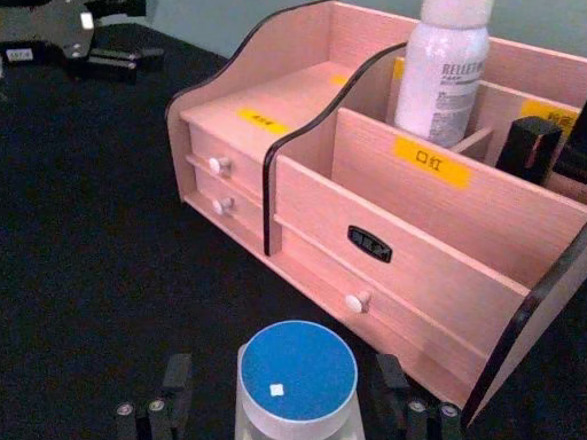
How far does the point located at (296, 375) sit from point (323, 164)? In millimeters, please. 166mm
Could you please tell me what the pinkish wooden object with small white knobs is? A desktop organizer with drawers
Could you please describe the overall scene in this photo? A light pinkish wooden desktop organizer with open compartments, small drawers and yellow labels sits on a black surface. A white bottle and some dark items are in its compartments, and a round container with a blue top is in front between the gripper's fingers. Part of some robotic-looking equipment shows at the upper left.
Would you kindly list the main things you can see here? Wooden organizer, white bottle, blue-topped container, dark items, gripper fingers, robotic-looking equipment
